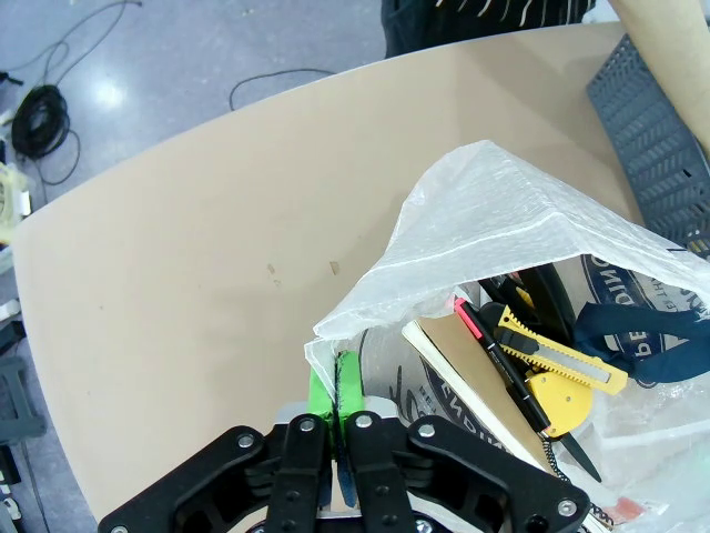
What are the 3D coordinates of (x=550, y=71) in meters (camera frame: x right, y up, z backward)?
(0.220, 0.250, -0.386)

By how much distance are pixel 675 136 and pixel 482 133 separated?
0.195 m

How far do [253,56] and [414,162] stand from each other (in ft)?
4.493

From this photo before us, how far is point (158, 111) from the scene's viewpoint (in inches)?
53.59

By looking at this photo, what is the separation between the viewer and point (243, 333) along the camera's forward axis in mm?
359

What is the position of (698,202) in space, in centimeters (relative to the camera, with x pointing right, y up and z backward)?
(29.2, 7.3, -25.6)

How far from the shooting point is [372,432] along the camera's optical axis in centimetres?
10.7

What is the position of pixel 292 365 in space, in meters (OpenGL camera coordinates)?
(-0.064, -0.073, -0.357)

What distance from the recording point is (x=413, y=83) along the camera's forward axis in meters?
0.382

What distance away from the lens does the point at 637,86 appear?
0.277 meters

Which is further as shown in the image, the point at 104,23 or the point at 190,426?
the point at 104,23

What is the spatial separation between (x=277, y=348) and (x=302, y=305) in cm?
4.5

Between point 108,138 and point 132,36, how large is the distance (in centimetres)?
55.6

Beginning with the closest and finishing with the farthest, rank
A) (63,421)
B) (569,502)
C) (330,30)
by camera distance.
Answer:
(569,502) < (63,421) < (330,30)

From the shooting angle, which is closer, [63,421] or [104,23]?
[63,421]

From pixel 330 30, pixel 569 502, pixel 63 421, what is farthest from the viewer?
pixel 330 30

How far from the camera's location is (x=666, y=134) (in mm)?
269

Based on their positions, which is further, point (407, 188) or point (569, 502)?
point (407, 188)

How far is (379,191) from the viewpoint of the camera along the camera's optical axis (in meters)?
0.372

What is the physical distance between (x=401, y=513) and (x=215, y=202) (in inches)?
14.01

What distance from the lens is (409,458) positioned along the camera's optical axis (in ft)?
0.329

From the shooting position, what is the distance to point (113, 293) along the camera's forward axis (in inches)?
14.16

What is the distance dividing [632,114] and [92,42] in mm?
2204
